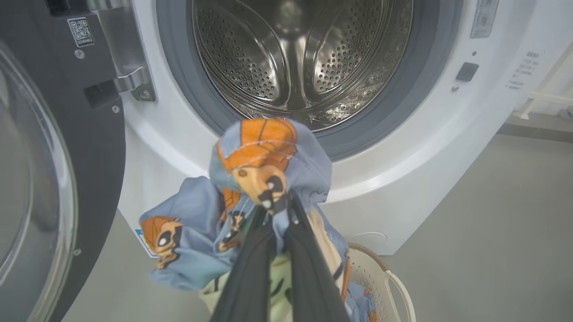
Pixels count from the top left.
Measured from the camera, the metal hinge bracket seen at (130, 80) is 0.218 meters away.
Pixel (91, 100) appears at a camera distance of 0.185 meters.
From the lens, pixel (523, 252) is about 0.595 meters away.
